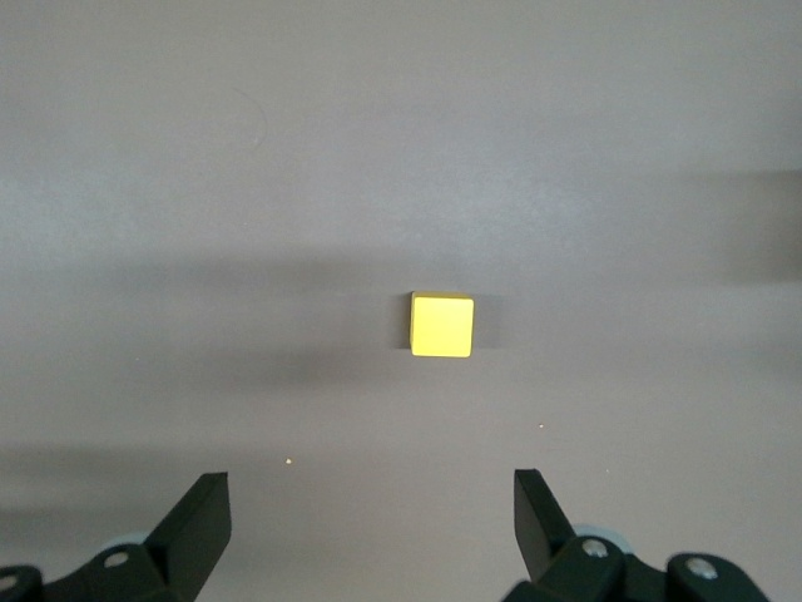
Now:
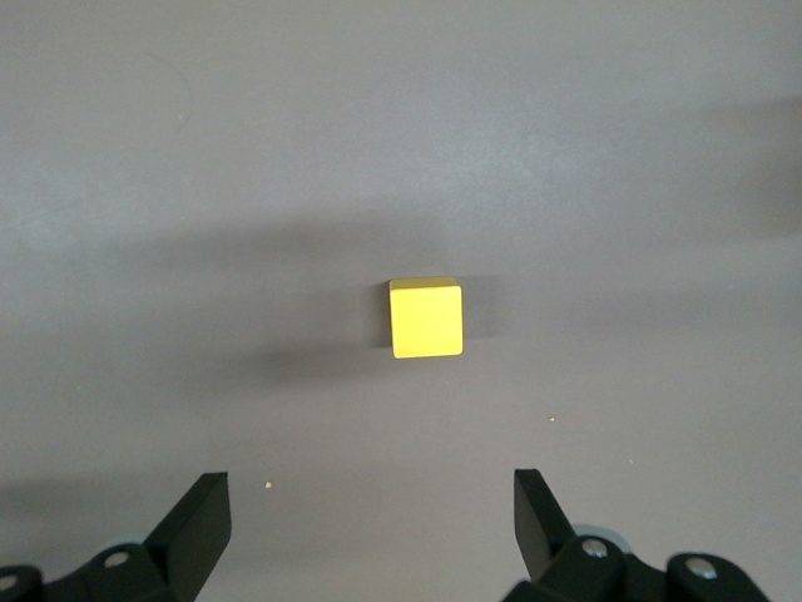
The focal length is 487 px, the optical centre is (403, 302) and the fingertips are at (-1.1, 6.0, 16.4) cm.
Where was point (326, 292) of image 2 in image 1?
[357, 297]
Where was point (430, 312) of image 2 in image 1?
[446, 318]
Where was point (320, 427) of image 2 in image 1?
[336, 415]
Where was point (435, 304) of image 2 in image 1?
[451, 311]
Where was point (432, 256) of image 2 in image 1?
[450, 275]
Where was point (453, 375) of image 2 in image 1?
[458, 379]
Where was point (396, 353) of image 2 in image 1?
[414, 351]
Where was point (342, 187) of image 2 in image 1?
[380, 210]
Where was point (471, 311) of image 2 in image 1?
[479, 324]
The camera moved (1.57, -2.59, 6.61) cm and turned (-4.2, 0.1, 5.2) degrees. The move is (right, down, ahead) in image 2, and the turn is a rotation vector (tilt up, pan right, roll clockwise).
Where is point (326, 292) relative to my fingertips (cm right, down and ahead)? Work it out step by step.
Same point in image 1: (357, 297)
Lens distortion: small
With the camera's turn undone = (357, 297) rotated by (4.2, -0.1, -5.2) degrees = (354, 266)
Shift in x = 354 − 326 = 28 px
Pixels from centre = 354 − 403 = -49 px
Depth = (focal length × move right − pixels from centre × move ahead) / shift = (487 × 1.57 − (-49) × 6.61) / 28 = (764.59 − (-323.89)) / 28 = 1088.48 / 28 = 38.9 cm
Right of the camera = (x − centre x) × depth / focal length = (326 − 403) × 38.9 / 487 = -6.2 cm
Down from the camera = (y − centre y) × depth / focal length = (292 − 302) × 38.9 / 487 = -0.8 cm
From the fingertips = (right, down, depth) − fingertips = (-6.2, -0.8, 38.9) − (-1.1, 6.0, 16.4) = (-5.1, -6.8, 22.5) cm
Between the fingers? no
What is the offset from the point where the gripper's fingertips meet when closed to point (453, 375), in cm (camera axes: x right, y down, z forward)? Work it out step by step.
Same point in image 1: (458, 379)
Lens distortion: small
With the camera's turn undone = (458, 379) rotated by (4.2, -0.1, -5.2) degrees = (462, 338)
Shift in y = 338 − 375 = -37 px
Pixels from centre = 338 − 302 = 36 px
Depth = (focal length × move down − pixels from centre × move ahead) / shift = (487 × (-2.59) − 36 × 6.61) / (-37) = (-1261.33 − 237.96) / (-37) = -1499.29 / (-37) = 40.5 cm
Right of the camera = (x − centre x) × depth / focal length = (453 − 403) × 40.5 / 487 = 4.2 cm
Down from the camera = (y − centre y) × depth / focal length = (375 − 302) × 40.5 / 487 = 6.1 cm
From the fingertips = (right, down, depth) − fingertips = (4.2, 6.1, 40.5) − (-1.1, 6.0, 16.4) = (5.3, 0.1, 24.1) cm
Between the fingers? no
